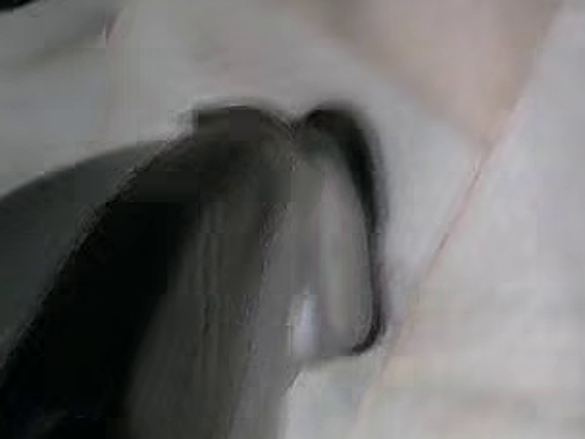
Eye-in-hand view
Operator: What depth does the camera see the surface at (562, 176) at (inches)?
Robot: Approximately 23.2 inches.
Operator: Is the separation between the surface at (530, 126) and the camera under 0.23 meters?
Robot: No.
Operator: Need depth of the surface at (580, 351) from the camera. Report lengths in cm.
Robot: About 61.5 centimeters.
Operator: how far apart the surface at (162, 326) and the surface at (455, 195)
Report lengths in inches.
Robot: The distance is about 21.8 inches.
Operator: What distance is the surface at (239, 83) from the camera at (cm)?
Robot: Looks like 60.7 centimeters.
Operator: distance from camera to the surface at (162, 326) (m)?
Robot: I'd estimate 0.066 meters.
